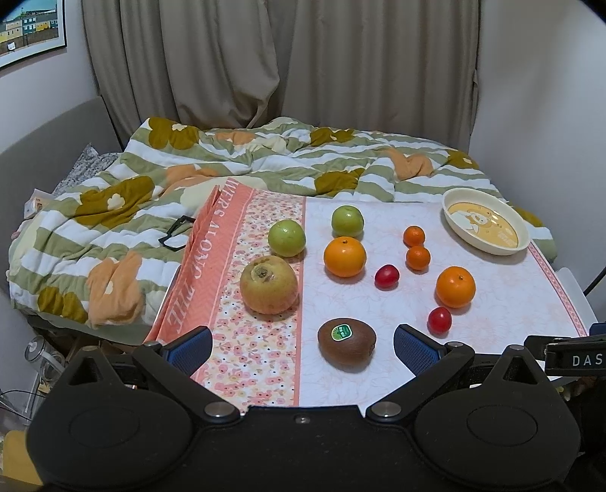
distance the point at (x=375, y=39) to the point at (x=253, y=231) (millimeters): 1332
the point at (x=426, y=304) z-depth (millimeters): 355
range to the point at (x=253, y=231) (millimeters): 470
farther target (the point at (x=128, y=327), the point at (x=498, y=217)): point at (x=128, y=327)
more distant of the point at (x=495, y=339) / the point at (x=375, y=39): point at (x=375, y=39)
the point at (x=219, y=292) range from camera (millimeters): 375
